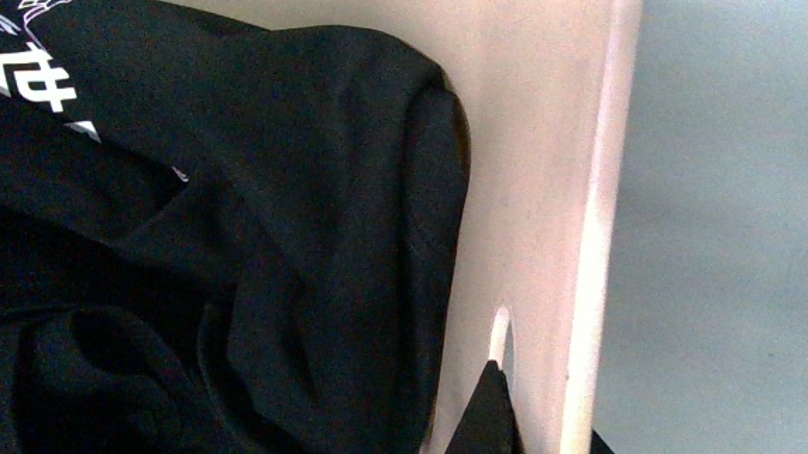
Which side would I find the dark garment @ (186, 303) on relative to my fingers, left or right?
Left.
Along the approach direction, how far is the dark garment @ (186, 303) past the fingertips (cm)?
~12.4 cm.
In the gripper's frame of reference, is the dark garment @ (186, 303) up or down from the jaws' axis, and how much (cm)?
Down: 7.3 cm.
